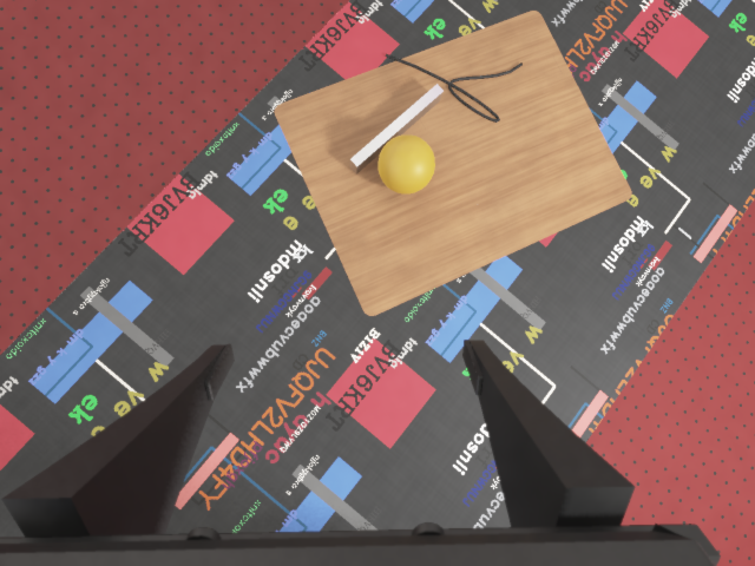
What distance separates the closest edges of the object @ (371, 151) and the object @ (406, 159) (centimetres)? about 0.7 cm
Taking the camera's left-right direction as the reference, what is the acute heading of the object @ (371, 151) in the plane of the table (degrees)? about 44 degrees
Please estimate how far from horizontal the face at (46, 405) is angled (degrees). about 0 degrees
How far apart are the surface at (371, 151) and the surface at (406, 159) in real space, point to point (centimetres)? about 6.0 cm
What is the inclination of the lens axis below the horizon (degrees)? about 82 degrees
